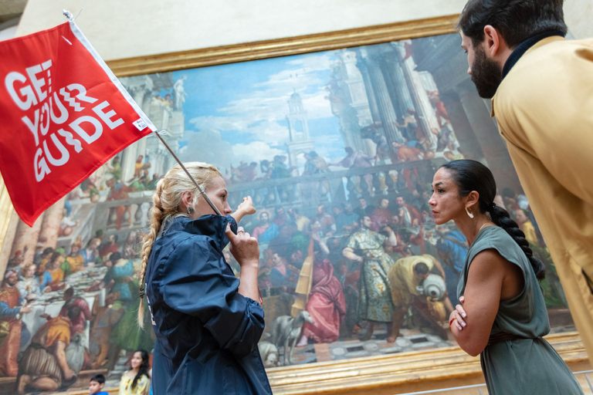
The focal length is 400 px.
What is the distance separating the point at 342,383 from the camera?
448 cm

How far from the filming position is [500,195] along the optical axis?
5.56 metres

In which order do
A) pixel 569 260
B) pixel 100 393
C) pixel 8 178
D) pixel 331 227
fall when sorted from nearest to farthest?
1. pixel 569 260
2. pixel 8 178
3. pixel 100 393
4. pixel 331 227

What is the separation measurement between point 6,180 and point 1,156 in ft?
0.42

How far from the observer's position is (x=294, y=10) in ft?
24.4

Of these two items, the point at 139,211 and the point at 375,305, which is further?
the point at 139,211

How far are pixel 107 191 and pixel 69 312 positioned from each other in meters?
1.81

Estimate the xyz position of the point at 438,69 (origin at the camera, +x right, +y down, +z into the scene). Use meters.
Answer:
(2.35, -2.12, 6.61)

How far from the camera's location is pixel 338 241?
5.45 m

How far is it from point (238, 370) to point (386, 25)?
6.80m

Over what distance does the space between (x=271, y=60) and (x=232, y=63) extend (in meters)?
0.70

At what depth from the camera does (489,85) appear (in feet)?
4.47

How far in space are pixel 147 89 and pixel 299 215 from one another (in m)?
3.56

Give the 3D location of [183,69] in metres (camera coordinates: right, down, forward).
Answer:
(-1.99, -2.26, 7.04)

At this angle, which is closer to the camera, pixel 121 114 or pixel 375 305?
pixel 121 114

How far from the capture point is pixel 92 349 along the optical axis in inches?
195

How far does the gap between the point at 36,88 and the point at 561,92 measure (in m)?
2.59

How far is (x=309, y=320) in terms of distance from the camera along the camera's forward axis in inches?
196

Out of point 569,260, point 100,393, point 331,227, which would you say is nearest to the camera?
point 569,260

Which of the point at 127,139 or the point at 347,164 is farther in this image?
the point at 347,164

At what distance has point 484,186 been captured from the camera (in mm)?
2041

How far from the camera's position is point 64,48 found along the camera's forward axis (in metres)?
2.46

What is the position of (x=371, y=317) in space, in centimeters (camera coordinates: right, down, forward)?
(93, 148, 495)
